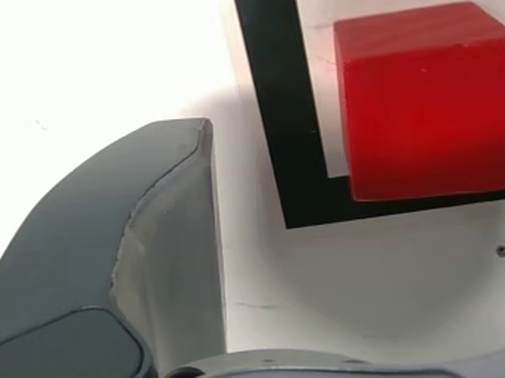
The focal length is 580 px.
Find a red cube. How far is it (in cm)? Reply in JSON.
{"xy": [426, 74], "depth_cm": 13.7}
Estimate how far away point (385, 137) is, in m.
0.146
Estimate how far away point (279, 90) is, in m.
0.185
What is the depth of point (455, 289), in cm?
21.1
